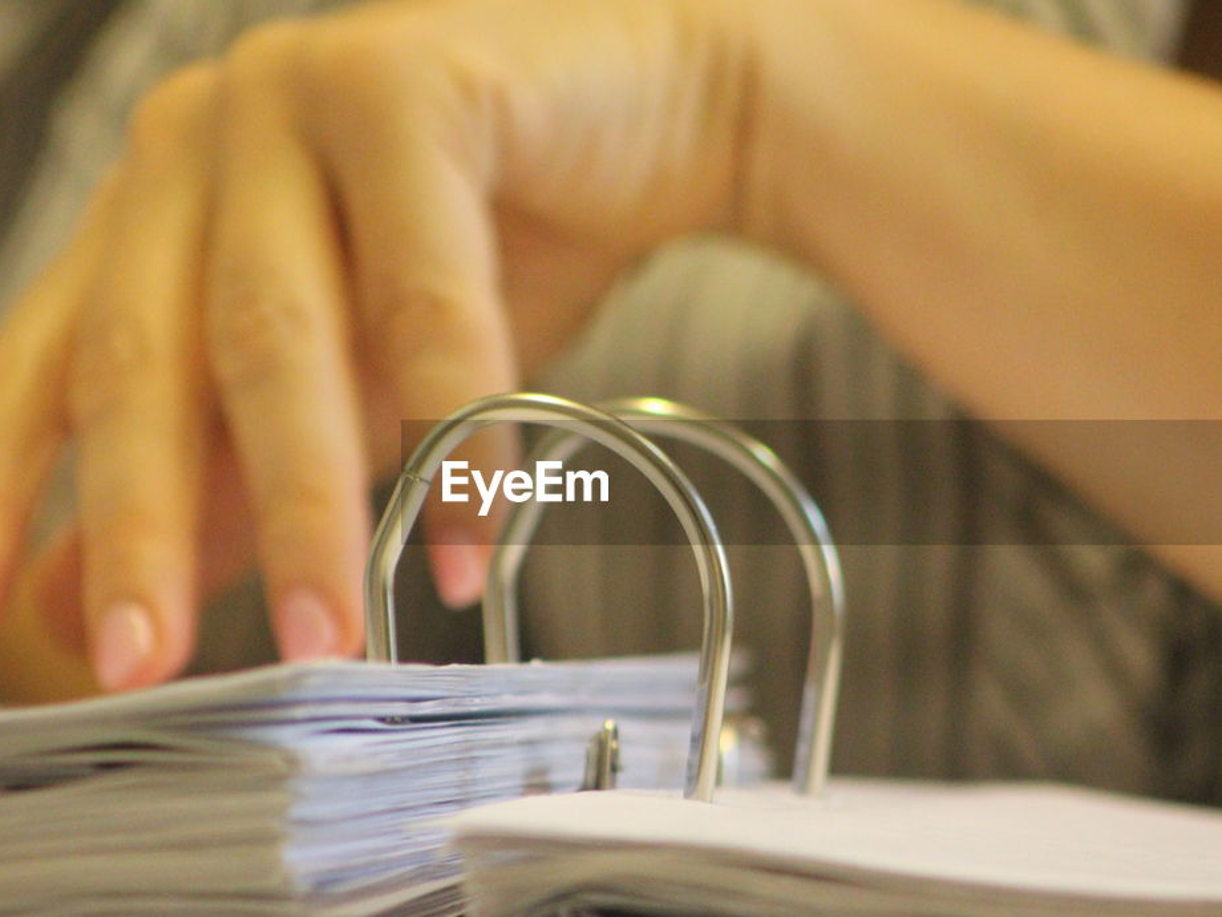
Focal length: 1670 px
Query: Compared to the binder mechanism located at <699, 532>, how much farther from the lens is the surface at <408, 234>? I need it in centimeters. Round it. Return JSON.
Result: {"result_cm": 7}
Query: Check which of the surface at <516, 837> and the metal binder ring located at <631, 453> is farther from the camera. Return JSON.
Result: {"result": "metal binder ring located at <631, 453>"}
Query: Say the depth of the surface at <288, 829>. I need it in centimeters. Round it. Return JSON.
Result: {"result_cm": 18}
